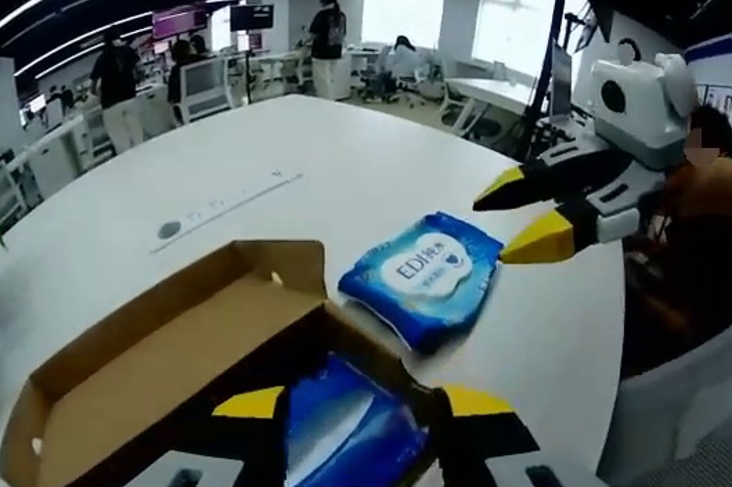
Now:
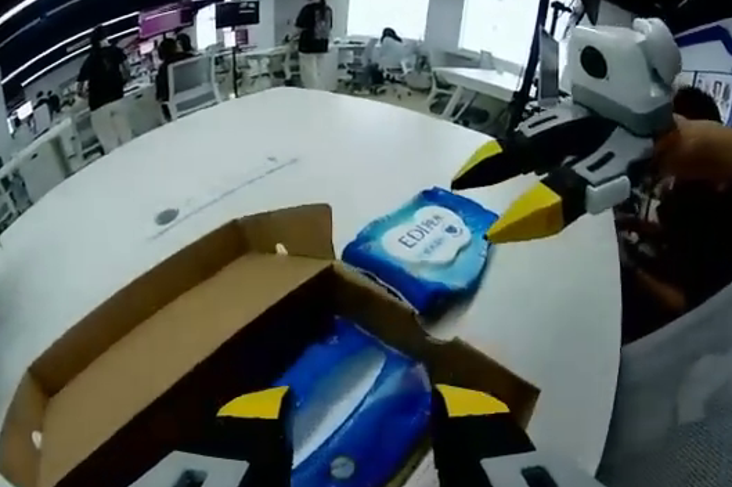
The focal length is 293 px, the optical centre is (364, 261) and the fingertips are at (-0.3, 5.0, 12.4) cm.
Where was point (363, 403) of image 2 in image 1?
[346, 442]
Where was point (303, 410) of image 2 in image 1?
[294, 439]
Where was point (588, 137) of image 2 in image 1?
[605, 169]
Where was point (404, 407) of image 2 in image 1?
[388, 448]
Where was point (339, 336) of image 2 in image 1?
[330, 373]
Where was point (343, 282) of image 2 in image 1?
[334, 322]
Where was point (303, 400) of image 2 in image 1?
[294, 430]
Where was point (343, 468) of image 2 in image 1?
out of view
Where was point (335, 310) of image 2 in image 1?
[327, 348]
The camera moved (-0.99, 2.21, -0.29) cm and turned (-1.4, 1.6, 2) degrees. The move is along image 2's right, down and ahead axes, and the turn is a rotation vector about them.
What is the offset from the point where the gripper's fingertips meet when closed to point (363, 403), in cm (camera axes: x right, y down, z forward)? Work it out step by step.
Match in image 1: (346, 442)
Lens distortion: too large to triangulate
Depth ≈ 15.5 cm
Right of the camera ≈ -0.1 cm
Down from the camera ≈ 8.2 cm
From the fingertips = (right, down, depth) - fingertips = (-0.1, 8.2, 15.5) - (-0.3, 5.0, 12.4) = (0.2, 3.2, 3.1) cm
Between the fingers? no
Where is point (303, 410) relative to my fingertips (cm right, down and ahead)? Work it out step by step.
Match in image 1: (294, 439)
Lens distortion: too large to triangulate
Depth ≈ 15.7 cm
Right of the camera ≈ -3.7 cm
Down from the camera ≈ 8.9 cm
From the fingertips = (right, down, depth) - fingertips = (-3.7, 8.9, 15.7) - (-0.3, 5.0, 12.4) = (-3.4, 3.9, 3.3) cm
Between the fingers? no
